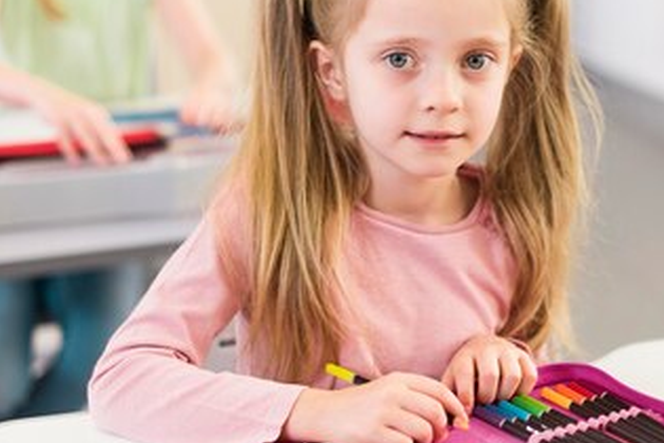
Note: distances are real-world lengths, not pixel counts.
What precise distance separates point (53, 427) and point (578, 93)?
53 cm

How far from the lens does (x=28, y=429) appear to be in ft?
4.64

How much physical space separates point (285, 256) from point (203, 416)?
17 cm

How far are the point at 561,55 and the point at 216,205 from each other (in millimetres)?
313

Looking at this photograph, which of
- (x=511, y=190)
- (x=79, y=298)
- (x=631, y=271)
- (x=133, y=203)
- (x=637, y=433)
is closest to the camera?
(x=637, y=433)

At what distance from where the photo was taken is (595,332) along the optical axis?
11.3 feet

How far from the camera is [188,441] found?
4.44ft

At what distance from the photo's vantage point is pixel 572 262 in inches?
63.1

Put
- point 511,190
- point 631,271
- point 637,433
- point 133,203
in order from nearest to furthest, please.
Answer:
point 637,433
point 511,190
point 133,203
point 631,271

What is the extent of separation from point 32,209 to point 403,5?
2.62 feet

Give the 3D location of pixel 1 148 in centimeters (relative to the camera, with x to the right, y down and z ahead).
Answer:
(-38, -8, 218)

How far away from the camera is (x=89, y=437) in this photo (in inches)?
54.7

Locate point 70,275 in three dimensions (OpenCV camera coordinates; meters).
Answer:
(-0.35, 0.07, 2.53)

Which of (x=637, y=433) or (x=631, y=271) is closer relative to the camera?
(x=637, y=433)

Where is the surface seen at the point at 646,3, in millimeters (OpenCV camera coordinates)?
(880, -612, 5178)

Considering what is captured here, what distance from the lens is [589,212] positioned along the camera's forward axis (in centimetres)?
167

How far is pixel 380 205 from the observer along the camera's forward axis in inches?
60.3

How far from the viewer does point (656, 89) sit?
520cm

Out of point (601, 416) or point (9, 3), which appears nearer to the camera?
point (601, 416)

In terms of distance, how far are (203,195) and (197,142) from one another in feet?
0.46

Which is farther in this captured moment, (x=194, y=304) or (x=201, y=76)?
(x=201, y=76)

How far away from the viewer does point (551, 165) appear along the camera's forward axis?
157 cm

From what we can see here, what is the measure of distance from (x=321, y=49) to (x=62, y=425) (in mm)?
357
